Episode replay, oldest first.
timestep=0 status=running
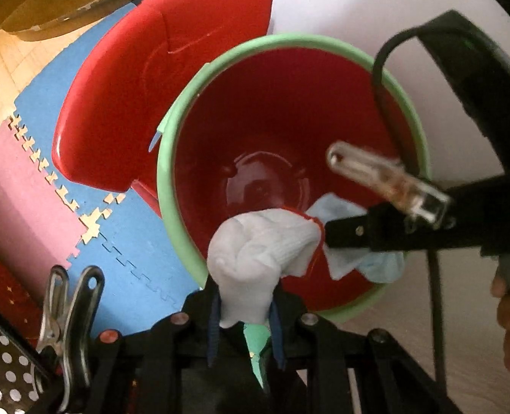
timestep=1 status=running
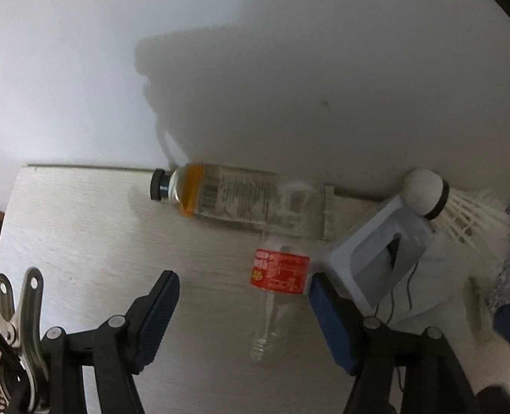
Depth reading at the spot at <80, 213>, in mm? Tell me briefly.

Depth: 182 millimeters.

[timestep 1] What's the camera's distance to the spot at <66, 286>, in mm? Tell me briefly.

159 millimeters, roughly.

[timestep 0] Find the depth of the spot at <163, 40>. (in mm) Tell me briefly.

151 millimeters from the camera.

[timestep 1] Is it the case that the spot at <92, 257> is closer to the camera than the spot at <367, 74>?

no

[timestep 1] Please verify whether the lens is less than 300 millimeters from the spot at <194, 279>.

yes

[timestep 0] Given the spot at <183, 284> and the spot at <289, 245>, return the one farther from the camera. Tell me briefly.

The spot at <183, 284> is further away.

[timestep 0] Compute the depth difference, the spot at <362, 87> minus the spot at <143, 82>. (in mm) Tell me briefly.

29 millimeters behind.

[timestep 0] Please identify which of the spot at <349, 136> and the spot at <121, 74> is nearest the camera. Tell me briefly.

That's the spot at <121, 74>.

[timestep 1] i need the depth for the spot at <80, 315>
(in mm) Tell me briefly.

153 millimeters from the camera.

